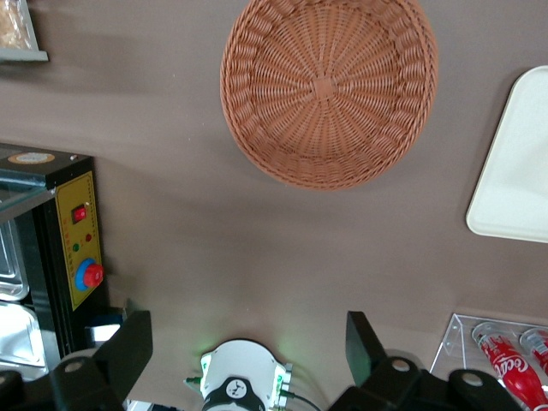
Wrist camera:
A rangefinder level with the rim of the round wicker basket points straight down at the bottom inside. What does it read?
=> 5 cm
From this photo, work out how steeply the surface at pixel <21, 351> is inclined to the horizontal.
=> 2°
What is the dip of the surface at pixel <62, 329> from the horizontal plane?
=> 34°
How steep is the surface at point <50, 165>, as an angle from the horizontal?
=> 90°
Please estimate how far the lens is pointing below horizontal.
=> 67°
